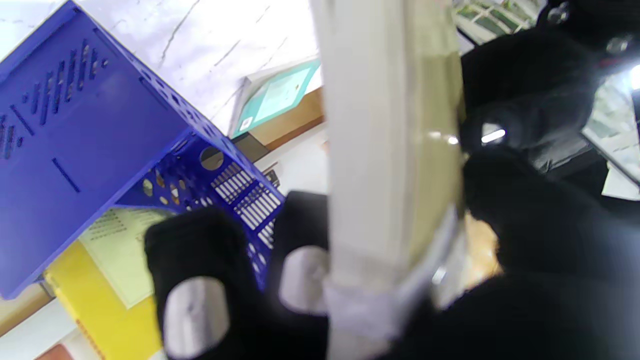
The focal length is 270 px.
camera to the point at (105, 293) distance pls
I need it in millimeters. About 186 millimeters.
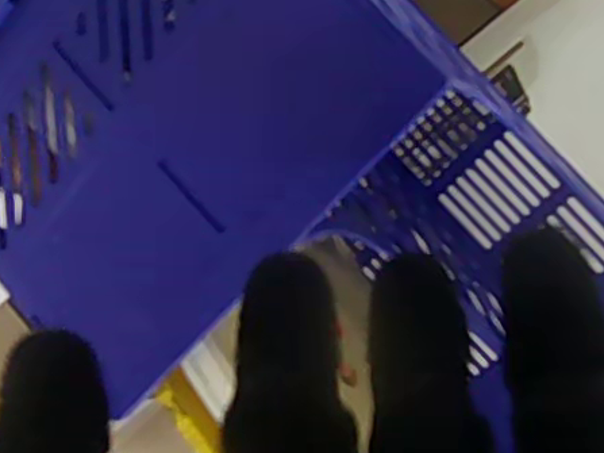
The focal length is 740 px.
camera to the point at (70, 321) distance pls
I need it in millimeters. About 257 millimeters.
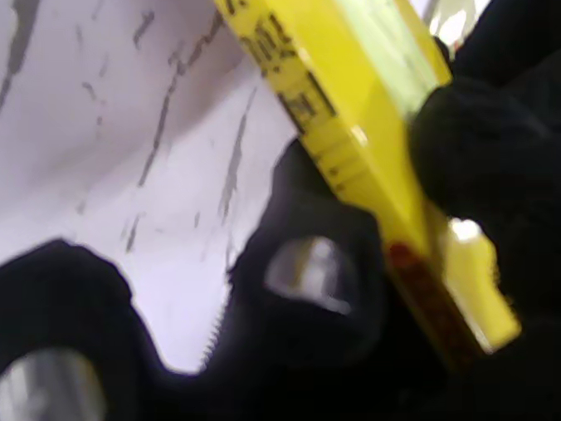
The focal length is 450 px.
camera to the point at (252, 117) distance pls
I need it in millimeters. About 235 millimeters.
